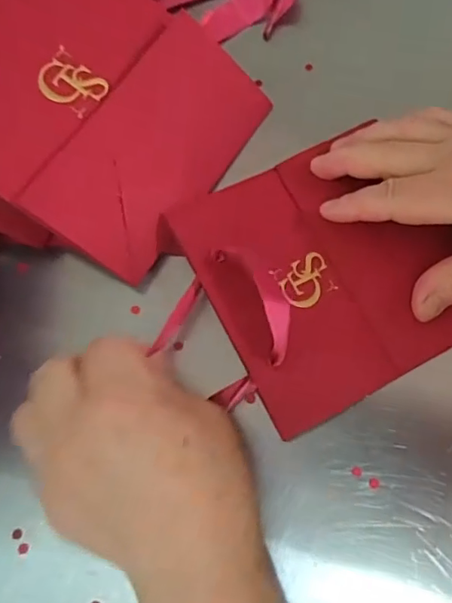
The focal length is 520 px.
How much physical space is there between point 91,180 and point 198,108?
0.074 meters

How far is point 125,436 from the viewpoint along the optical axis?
0.716 ft

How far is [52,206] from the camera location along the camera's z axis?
284 millimetres

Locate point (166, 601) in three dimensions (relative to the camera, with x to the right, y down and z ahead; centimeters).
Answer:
(-2.2, 11.8, 21.0)

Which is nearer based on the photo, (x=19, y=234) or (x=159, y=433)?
(x=159, y=433)

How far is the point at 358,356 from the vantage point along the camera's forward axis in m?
0.270

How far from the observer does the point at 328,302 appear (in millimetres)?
280

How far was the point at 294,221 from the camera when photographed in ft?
0.964

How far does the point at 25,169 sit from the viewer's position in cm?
28.7

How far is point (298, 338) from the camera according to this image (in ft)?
0.905

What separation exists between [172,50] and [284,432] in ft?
0.711

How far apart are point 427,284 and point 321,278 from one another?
5.8cm

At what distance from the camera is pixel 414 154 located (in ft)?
0.860

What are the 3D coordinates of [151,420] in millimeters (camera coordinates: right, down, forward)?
(-28, 48, 221)

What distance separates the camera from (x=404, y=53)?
66.5 centimetres

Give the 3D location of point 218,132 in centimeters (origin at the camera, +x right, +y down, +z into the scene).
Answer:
(-0.2, -9.8, 31.0)

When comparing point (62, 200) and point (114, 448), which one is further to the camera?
point (62, 200)

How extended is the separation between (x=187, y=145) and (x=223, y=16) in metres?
0.105

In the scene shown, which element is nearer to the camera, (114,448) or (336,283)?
(114,448)

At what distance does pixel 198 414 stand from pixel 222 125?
171 millimetres
